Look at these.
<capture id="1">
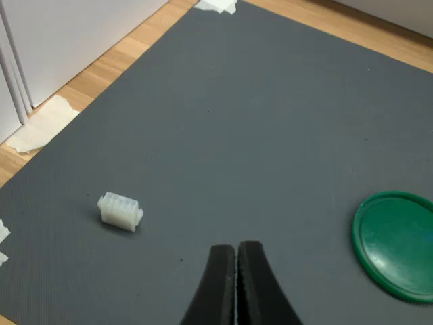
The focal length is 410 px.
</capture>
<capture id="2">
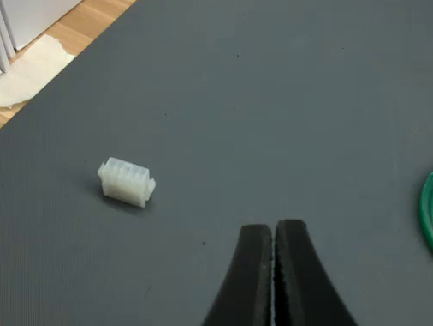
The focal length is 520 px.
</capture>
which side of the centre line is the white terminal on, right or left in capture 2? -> left
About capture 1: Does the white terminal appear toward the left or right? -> left
